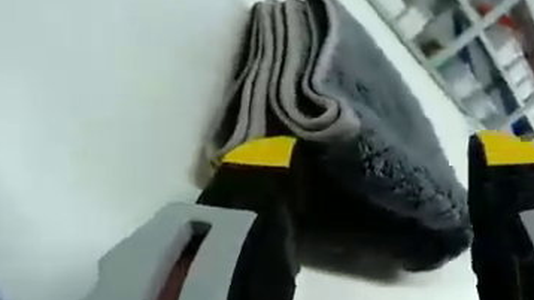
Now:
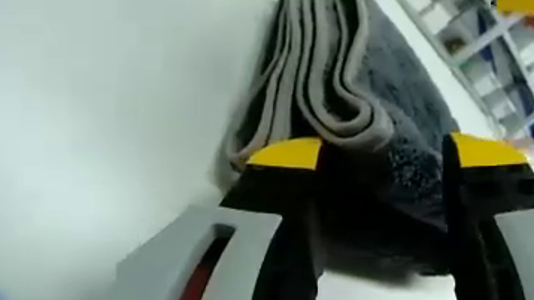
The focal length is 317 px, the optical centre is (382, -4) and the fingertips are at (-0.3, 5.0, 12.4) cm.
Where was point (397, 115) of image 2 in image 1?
[365, 112]
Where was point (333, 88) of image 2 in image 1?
[302, 89]
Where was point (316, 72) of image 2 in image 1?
[288, 74]
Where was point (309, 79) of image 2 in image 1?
[281, 82]
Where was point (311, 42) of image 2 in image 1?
[282, 47]
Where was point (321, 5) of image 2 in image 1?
[292, 11]
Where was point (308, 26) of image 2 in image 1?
[279, 32]
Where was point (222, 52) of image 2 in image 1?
[197, 59]
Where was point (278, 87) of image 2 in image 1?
[252, 90]
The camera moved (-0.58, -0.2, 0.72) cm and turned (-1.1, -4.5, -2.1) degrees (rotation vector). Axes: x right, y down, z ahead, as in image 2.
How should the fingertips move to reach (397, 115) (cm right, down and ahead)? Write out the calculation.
Match in image 1: (365, 112)
Lens distortion: too large to triangulate
Depth: about 12.4 cm
Right of the camera: about 0.6 cm
Down from the camera: about 4.9 cm
Offset = (right, down, depth) - fingertips = (0.6, 4.9, 12.4) - (-0.3, 5.0, 12.4) = (0.9, -0.1, 0.0) cm
Would closing now pinch that exact spot? yes
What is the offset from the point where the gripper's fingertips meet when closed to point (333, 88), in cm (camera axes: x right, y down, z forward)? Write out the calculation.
Match in image 1: (302, 89)
Lens distortion: too large to triangulate
Depth: about 13.9 cm
Right of the camera: about -2.3 cm
Down from the camera: about 4.2 cm
Offset = (right, down, depth) - fingertips = (-2.3, 4.2, 13.9) - (-0.3, 5.0, 12.4) = (-2.0, -0.8, 1.5) cm
Would closing now pinch that exact spot? maybe
